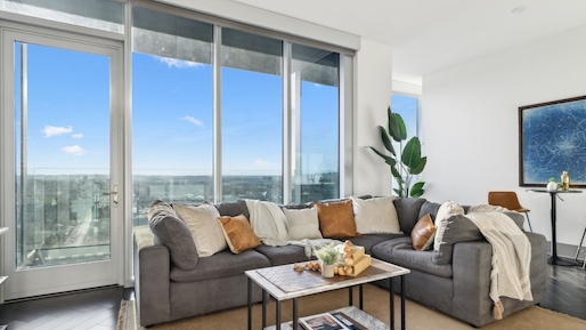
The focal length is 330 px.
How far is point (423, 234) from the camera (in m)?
2.928
